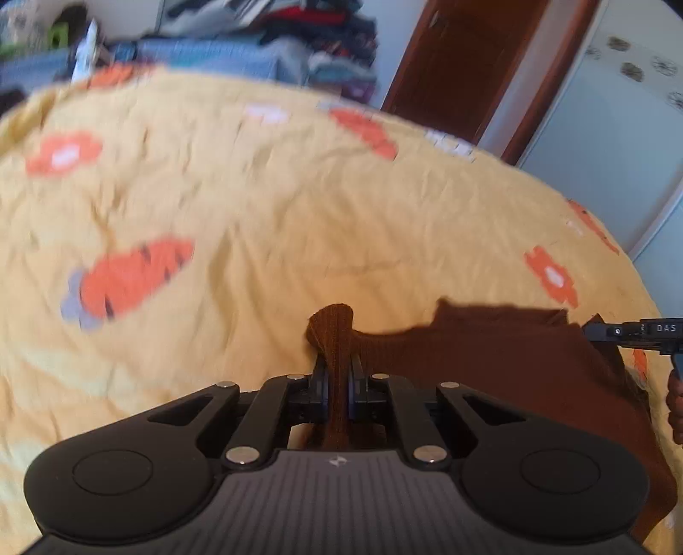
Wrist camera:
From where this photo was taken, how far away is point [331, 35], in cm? 130.0 cm
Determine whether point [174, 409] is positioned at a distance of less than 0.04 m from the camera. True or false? False
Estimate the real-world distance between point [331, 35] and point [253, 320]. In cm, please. 176.8 cm
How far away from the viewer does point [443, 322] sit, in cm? 21.6 cm
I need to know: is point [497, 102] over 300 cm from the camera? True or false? False
